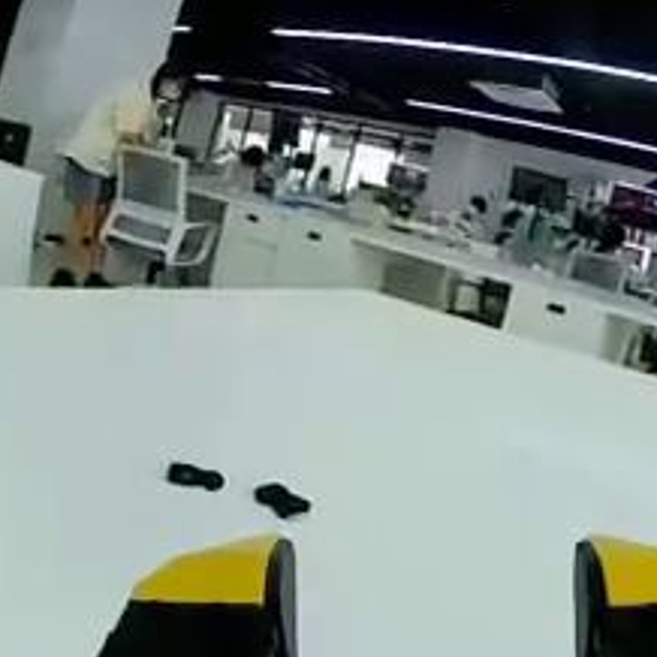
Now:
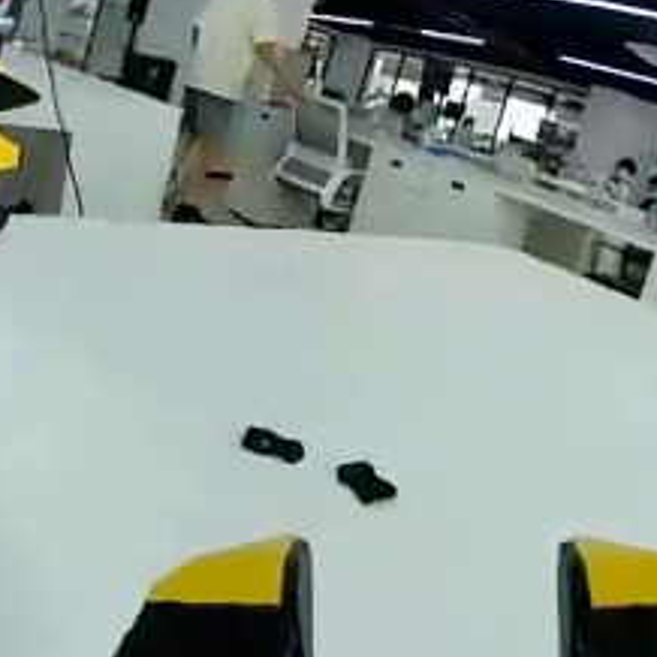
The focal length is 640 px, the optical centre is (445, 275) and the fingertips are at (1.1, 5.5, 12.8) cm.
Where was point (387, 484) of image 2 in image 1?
[302, 500]
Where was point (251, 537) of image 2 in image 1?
[232, 538]
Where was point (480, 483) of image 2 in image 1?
[397, 498]
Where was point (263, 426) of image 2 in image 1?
[184, 462]
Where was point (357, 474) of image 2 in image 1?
[273, 494]
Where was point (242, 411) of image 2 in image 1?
[158, 449]
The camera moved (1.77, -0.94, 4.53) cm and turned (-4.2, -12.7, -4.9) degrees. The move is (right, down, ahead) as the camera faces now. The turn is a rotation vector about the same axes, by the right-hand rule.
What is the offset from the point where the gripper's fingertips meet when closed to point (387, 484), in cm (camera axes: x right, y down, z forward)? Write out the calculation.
In image 1: (302, 500)
Lens distortion: too large to triangulate
Depth ≈ 31.3 cm
Right of the camera ≈ -3.0 cm
Down from the camera ≈ 10.7 cm
From the fingertips = (right, down, depth) − fingertips = (-3.0, 10.7, 31.3) − (1.1, 5.5, 12.8) = (-4.1, 5.2, 18.5) cm
Between the fingers? no
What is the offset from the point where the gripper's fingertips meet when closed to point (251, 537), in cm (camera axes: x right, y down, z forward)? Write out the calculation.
In image 1: (232, 538)
Lens distortion: too large to triangulate
Depth ≈ 25.1 cm
Right of the camera ≈ -8.4 cm
Down from the camera ≈ 11.3 cm
From the fingertips = (right, down, depth) − fingertips = (-8.4, 11.3, 25.1) − (1.1, 5.5, 12.8) = (-9.5, 5.8, 12.3) cm
Between the fingers? no
